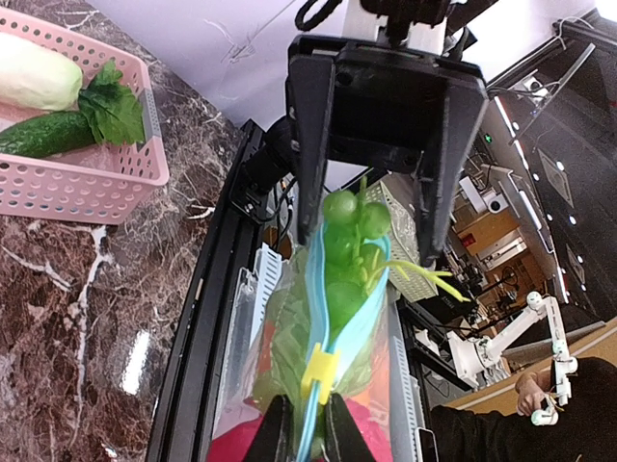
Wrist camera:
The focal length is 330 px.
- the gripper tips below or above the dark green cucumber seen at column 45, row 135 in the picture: below
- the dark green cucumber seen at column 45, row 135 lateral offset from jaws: 24.3 centimeters to the left
